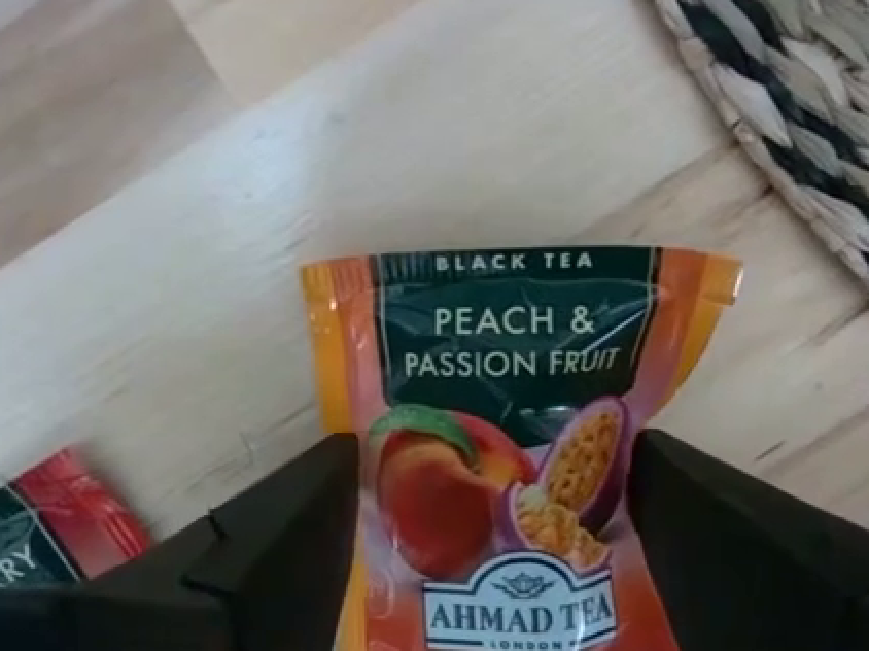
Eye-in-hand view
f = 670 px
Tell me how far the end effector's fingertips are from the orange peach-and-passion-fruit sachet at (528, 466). 0.012m
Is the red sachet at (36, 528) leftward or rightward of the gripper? Left
